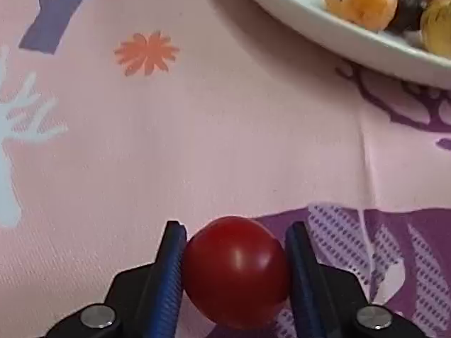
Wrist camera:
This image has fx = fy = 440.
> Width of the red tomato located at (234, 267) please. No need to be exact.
29 mm.
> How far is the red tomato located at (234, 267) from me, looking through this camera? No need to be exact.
102 mm.
